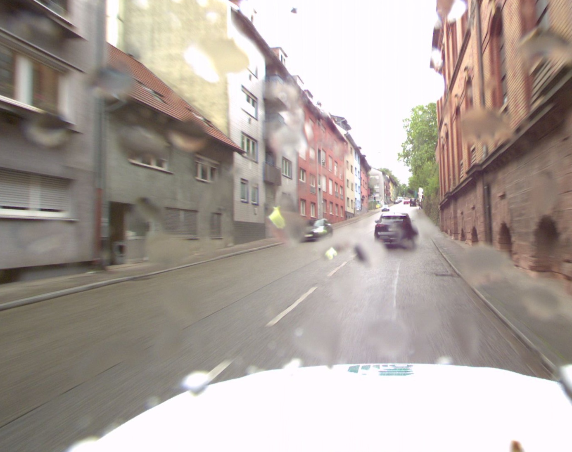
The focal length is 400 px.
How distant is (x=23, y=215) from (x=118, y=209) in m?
4.87

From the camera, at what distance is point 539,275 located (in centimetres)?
755

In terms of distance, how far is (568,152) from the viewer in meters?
5.25

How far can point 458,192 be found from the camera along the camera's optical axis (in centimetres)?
1793

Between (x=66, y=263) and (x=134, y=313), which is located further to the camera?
(x=66, y=263)

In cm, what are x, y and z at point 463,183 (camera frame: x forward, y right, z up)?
(1536, 733, 171)

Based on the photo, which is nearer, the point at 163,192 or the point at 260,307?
the point at 260,307

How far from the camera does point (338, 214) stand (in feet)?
172

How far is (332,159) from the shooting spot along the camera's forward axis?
49.4 meters

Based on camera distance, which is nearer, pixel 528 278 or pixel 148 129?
pixel 528 278

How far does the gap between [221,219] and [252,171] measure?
5.11 metres

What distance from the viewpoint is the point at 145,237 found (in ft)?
54.2

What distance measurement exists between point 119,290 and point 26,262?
125 inches

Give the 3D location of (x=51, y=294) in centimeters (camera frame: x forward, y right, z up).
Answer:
(1013, -489, -145)

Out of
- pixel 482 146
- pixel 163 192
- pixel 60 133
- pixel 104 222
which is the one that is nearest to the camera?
pixel 482 146

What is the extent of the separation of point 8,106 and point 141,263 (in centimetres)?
676

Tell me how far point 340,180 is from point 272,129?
26.5 meters

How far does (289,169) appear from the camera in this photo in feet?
109

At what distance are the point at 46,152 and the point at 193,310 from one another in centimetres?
776

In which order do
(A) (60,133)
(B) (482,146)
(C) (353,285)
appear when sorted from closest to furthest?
1. (C) (353,285)
2. (B) (482,146)
3. (A) (60,133)

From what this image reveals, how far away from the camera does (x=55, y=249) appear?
1266 cm

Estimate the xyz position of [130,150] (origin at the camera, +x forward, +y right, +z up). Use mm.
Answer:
(15664, -5242, 2658)

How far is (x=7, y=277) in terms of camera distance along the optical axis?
11763 millimetres
